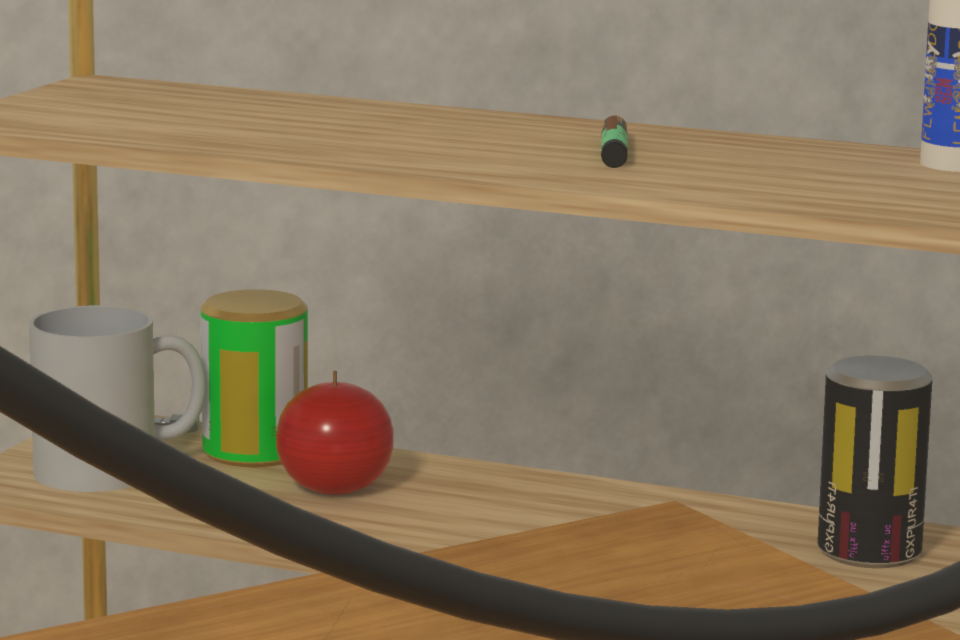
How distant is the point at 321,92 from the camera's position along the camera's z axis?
305.7 centimetres

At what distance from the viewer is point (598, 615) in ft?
1.933

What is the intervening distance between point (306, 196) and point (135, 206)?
20.1 centimetres

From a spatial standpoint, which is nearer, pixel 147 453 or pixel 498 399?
pixel 147 453

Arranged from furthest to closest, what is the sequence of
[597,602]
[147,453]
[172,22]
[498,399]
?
1. [498,399]
2. [172,22]
3. [597,602]
4. [147,453]

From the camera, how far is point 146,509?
5.853 ft

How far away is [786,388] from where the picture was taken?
11.154ft

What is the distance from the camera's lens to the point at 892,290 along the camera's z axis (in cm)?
342.6

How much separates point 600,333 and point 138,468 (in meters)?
2.772

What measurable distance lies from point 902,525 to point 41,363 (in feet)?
1.892

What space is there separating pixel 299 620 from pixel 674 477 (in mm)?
2271

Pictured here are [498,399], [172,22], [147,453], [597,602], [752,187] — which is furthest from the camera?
[498,399]

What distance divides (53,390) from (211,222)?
2.559 metres

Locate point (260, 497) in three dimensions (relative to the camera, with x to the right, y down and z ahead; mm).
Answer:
(-43, 35, 531)

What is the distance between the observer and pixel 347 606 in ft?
3.727

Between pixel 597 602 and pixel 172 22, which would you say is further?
pixel 172 22

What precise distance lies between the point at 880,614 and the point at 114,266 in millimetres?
2425

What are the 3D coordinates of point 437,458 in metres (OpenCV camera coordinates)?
(-0.030, 0.097, 1.897)

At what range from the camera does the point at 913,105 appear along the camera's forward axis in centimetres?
337.0

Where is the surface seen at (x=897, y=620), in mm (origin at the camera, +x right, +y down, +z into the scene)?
(100, 72, 646)

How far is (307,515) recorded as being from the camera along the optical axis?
54.0cm

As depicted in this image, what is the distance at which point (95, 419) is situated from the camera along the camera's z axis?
50.4 cm
